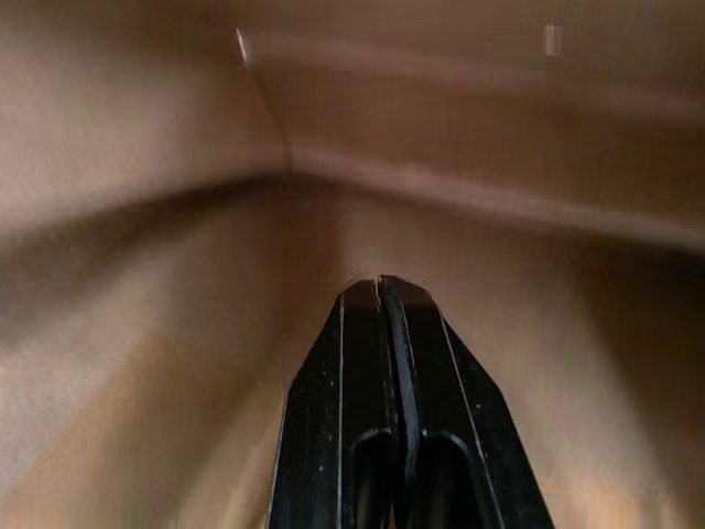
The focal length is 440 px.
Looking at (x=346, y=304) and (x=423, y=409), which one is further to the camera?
(x=346, y=304)

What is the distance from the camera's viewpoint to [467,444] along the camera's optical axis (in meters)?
0.055

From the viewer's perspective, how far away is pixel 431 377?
62 millimetres

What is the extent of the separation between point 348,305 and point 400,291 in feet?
0.034

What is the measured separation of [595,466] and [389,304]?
58 millimetres

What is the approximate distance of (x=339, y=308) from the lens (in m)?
0.083

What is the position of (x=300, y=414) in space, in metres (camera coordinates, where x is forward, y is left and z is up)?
(0.061, 0.007, -0.021)

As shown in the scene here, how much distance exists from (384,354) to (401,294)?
14mm

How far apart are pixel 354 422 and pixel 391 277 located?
3.3 centimetres

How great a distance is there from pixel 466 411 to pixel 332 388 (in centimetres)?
1.9

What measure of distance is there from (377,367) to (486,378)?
0.052 ft

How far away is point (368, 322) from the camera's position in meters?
0.075

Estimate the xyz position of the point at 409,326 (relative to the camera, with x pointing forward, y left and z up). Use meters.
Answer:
(0.071, -0.010, -0.010)

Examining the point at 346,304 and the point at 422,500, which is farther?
the point at 346,304

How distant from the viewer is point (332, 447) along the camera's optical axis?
55 mm

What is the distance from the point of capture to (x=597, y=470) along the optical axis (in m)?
0.090

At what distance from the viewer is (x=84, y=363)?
0.273ft

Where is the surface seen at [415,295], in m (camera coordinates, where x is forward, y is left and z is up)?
(0.078, -0.012, -0.006)

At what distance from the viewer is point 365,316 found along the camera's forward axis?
0.249 feet

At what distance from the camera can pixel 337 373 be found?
0.064m
